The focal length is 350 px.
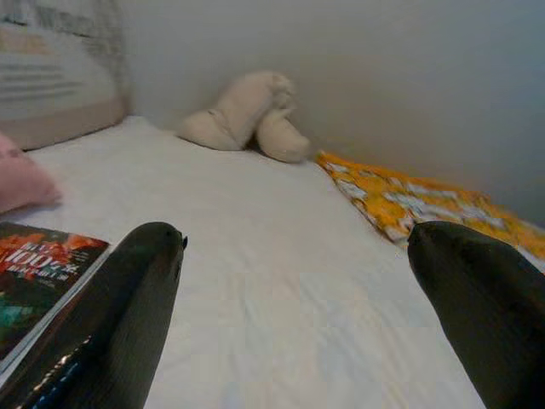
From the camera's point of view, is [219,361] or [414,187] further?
[414,187]

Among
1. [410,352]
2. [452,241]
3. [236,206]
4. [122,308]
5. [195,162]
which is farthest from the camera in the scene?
[195,162]

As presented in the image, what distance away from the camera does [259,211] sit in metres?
0.738

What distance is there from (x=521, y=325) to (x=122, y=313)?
7.2 centimetres

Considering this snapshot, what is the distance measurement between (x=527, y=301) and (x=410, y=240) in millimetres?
41

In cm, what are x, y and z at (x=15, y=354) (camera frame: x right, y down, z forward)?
(-21.5, 12.7, 29.1)

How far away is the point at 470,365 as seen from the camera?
3.11 inches

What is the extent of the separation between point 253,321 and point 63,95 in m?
0.780

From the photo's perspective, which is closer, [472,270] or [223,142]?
[472,270]

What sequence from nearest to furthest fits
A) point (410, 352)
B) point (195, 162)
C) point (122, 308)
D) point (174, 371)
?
point (122, 308) < point (174, 371) < point (410, 352) < point (195, 162)

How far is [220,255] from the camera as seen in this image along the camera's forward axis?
533 millimetres

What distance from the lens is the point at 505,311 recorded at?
0.215 ft

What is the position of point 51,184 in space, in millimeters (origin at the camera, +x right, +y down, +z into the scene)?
(-336, -27, 526)

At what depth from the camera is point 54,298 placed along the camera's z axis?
353 millimetres

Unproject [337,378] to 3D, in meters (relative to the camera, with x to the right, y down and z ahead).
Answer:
(0.067, 0.181, 0.354)

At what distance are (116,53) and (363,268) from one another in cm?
105.3

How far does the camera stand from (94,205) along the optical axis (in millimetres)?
579

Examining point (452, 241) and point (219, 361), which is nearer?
point (452, 241)

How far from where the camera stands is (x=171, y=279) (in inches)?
3.56

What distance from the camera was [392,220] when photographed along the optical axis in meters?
0.840

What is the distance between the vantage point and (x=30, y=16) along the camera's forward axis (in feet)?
2.462

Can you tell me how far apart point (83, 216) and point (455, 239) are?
1.852 ft

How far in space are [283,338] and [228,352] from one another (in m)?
0.069
